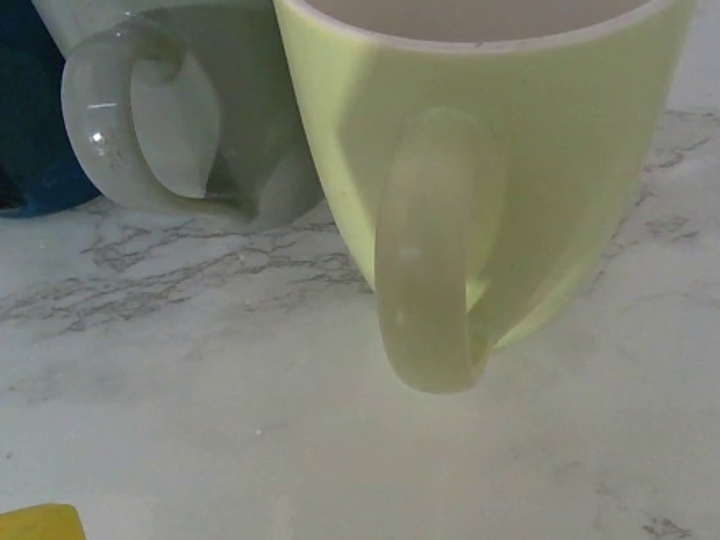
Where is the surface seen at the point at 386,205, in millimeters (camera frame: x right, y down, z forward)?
(4, -10, 98)

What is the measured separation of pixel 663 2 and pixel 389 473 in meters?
0.12

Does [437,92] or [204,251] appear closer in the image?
[437,92]

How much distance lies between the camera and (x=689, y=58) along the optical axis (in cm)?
25.7

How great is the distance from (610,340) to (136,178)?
0.428 feet

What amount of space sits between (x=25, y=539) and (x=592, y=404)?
0.440ft

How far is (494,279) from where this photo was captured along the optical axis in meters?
0.14

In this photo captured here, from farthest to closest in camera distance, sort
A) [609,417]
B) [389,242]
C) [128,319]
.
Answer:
1. [128,319]
2. [609,417]
3. [389,242]

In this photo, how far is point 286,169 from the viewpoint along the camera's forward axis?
0.650 feet

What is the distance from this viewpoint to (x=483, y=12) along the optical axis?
16.3cm

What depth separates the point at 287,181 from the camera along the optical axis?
0.667 feet

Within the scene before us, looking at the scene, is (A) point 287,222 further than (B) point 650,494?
Yes

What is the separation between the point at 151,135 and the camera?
0.583ft

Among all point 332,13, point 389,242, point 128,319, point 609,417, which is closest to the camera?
point 389,242

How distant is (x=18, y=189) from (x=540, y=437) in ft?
0.61

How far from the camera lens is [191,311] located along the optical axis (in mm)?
204

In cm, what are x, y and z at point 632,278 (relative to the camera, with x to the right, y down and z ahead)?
(8.3, 0.2, 19.1)

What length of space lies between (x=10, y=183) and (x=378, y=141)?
15.8 centimetres

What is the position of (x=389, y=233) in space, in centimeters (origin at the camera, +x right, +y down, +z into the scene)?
(0.5, -0.5, 9.7)

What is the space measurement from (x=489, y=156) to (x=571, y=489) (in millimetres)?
92

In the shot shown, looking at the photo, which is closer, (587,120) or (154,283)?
(587,120)

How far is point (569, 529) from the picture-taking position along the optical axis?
0.15 metres

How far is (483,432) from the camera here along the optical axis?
166mm
